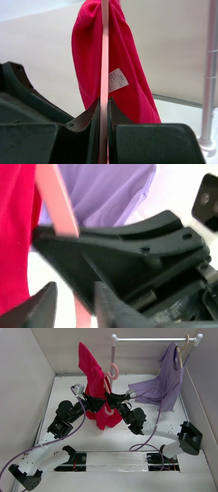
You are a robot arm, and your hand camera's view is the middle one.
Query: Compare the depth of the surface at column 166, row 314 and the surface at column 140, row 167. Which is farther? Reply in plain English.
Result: The surface at column 140, row 167 is the more distant one.
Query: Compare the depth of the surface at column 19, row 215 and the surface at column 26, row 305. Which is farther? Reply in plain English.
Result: The surface at column 19, row 215 is the more distant one.
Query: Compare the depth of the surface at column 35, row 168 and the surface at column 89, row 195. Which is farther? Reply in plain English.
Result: The surface at column 89, row 195 is the more distant one.
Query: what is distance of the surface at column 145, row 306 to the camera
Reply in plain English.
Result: About 17.9 cm.
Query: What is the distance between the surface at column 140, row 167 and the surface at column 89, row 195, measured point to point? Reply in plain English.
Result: ~18.6 cm
